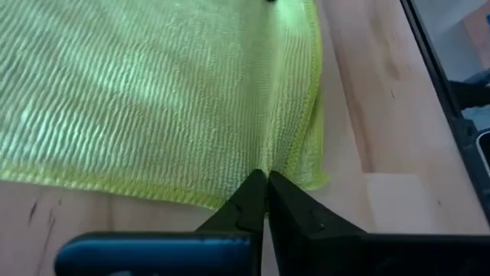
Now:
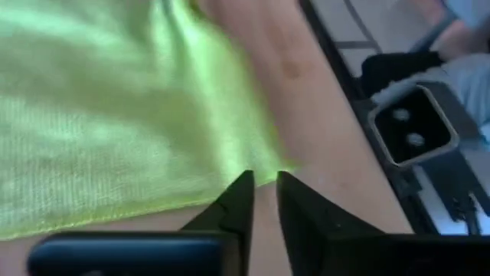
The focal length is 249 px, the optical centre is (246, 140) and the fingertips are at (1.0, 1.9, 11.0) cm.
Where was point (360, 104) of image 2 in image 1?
[457, 121]
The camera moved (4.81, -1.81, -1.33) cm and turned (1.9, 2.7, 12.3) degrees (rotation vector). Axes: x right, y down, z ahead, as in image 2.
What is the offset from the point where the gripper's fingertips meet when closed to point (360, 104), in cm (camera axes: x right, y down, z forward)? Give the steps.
Same point in image 1: (457, 121)
Lens distortion: small
Without the rotation = (457, 121) rotated by (-1.9, -2.7, -12.3) degrees = (429, 88)
Disparity in x = 429 - 360 = 69 px
Pixels from centre = 429 - 246 = 183 px
Depth = (focal length · move right - pixels from centre · move ahead) / disparity = (249 · 4.81 - 183 · (-1.33)) / 69 = (1197.69 - (-243.39)) / 69 = 1441.08 / 69 = 20.9 cm
Right of the camera = (x - centre x) · depth / focal length = (360 - 246) · 20.9 / 249 = 9.6 cm
Down from the camera = (y - centre y) · depth / focal length = (104 - 140) · 20.9 / 249 = -3.0 cm
Offset = (right, down, depth) - fingertips = (9.6, -3.0, 20.9) - (1.0, 1.9, 11.0) = (8.6, -4.9, 9.9) cm
Between the fingers? no
